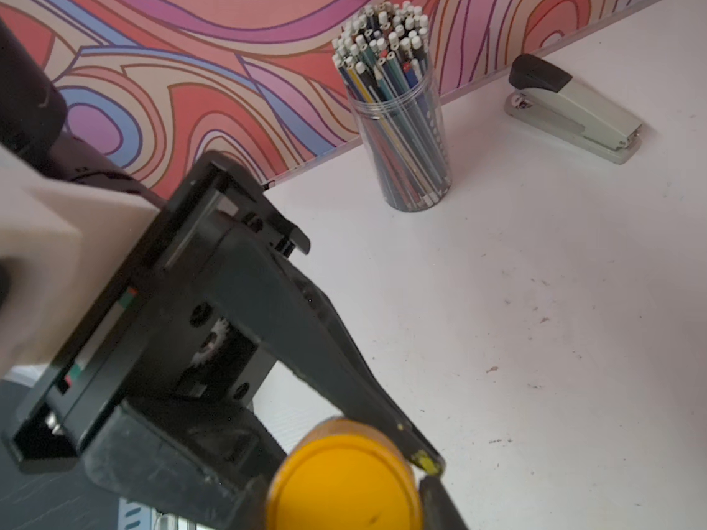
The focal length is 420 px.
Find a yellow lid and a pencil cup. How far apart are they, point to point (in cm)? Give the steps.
Yellow lid: pixel (345, 510), depth ~ 8.5 cm
Pencil cup: pixel (403, 121), depth ~ 39.3 cm
Gap across the image ~ 17.8 cm
Depth gap = 39.3 - 8.5 = 30.8 cm
Total distance = sqrt(gap across the image**2 + depth gap**2) = sqrt(17.8**2 + 30.8**2) = 35.6 cm
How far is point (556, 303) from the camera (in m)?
0.380
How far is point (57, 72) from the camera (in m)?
0.495
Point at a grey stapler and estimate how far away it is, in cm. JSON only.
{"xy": [561, 106], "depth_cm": 44.2}
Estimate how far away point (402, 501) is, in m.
0.084
